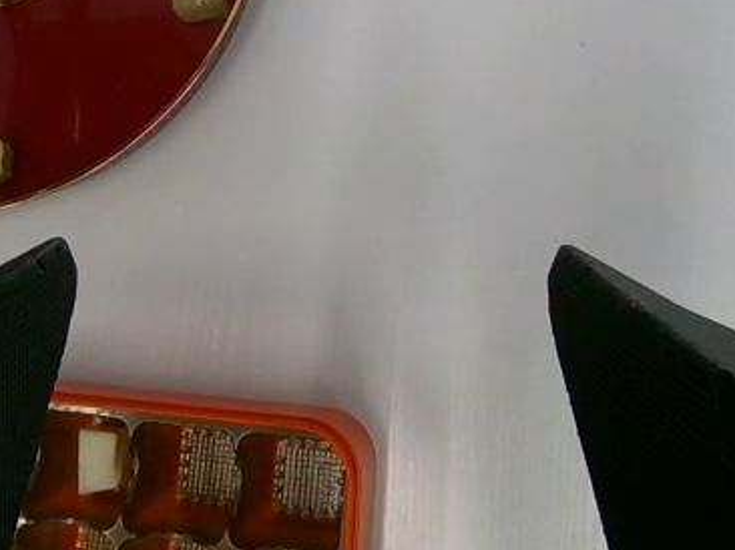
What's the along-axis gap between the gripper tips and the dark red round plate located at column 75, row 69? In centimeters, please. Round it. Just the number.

21

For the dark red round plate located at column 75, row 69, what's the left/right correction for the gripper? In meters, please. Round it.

left by 0.12

